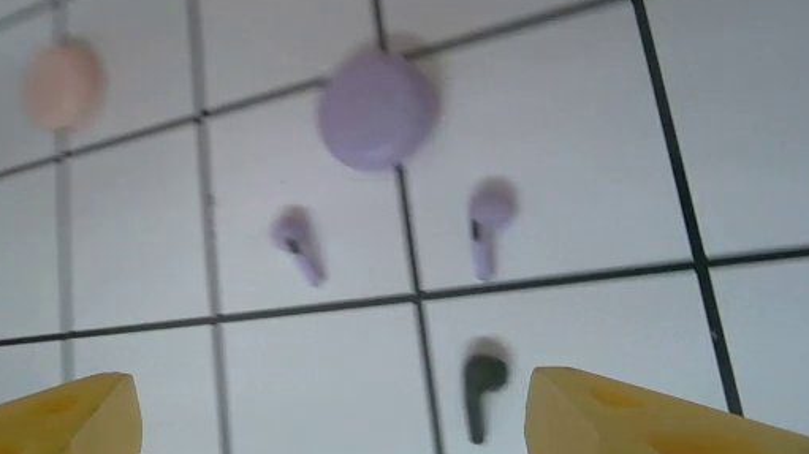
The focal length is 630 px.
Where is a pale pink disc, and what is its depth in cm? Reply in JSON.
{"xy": [62, 86], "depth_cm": 34.3}
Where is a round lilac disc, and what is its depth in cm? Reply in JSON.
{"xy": [377, 108], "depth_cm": 24.8}
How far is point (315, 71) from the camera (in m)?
0.287
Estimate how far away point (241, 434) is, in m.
0.277
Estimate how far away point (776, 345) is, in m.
0.194
